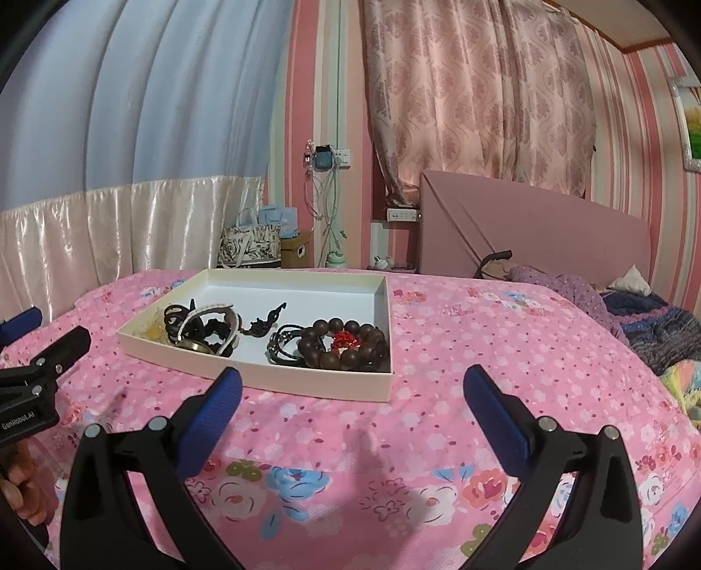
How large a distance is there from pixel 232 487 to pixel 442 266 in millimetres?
1205

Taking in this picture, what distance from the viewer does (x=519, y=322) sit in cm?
32.5

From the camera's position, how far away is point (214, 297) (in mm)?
409

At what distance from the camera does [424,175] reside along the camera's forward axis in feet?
3.73

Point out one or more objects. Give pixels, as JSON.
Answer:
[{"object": "bead bracelet", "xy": [342, 347]}]

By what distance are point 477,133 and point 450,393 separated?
4.249 feet

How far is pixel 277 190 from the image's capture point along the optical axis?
50.22 inches

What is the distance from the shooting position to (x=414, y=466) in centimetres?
15.5

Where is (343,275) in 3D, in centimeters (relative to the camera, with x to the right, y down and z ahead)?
(-1.1, -2.0, 43.1)

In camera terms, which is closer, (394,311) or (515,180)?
(394,311)

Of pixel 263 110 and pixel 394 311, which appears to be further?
pixel 263 110

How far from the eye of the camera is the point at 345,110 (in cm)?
110.7

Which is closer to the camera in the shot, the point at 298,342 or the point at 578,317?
the point at 298,342

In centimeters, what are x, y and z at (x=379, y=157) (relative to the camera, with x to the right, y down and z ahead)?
(13.7, -61.1, 115.7)

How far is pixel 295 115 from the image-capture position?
1.13m

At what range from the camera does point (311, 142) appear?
46.35 inches

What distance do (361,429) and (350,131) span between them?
1.28 metres

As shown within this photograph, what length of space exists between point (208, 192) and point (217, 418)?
0.84 metres
